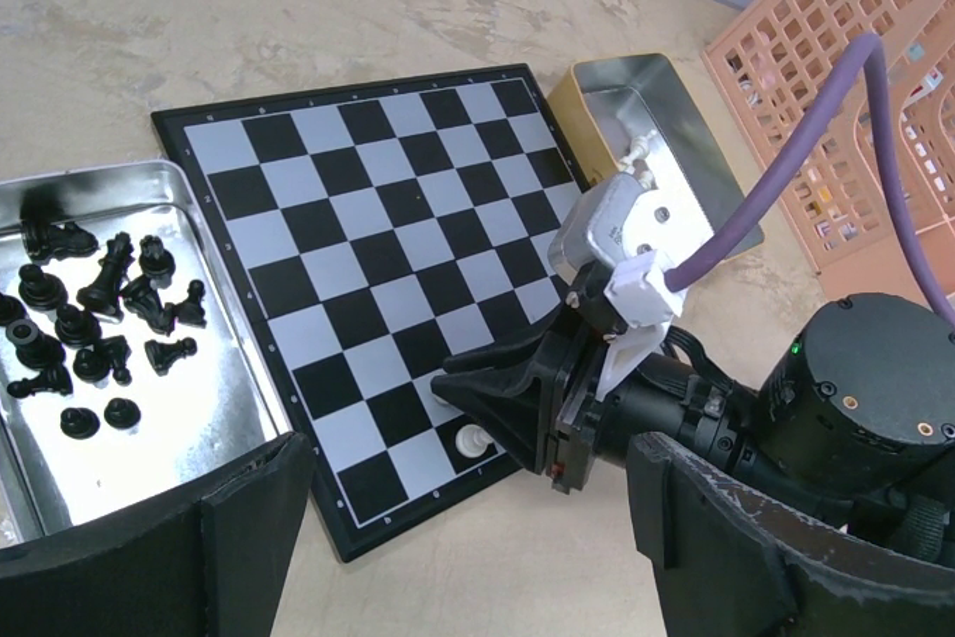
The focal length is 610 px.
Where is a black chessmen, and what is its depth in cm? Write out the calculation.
Position in the image: (99, 294)
Endpoints: (97, 314), (113, 238)
Apparent size = √((113 - 97)² + (314 - 238)²) = 78 px
True size ≈ 4.3 cm
Distance from the camera = focal length × true size / apparent size = 610 × 4.3 / 78 = 33.6 cm
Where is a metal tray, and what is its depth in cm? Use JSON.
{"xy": [211, 407], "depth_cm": 33.0}
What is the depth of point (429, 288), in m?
0.390
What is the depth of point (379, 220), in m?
0.389
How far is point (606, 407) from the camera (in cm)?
25.4
